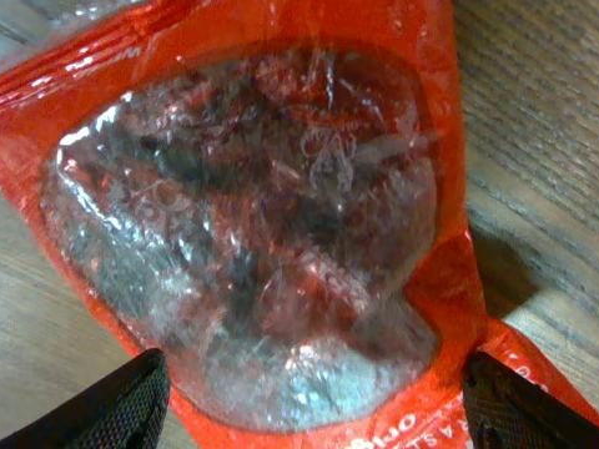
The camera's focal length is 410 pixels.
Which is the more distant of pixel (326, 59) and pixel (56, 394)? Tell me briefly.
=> It would be pixel (56, 394).
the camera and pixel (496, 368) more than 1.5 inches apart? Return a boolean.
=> true
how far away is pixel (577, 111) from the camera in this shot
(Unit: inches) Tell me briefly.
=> About 3.6 inches.
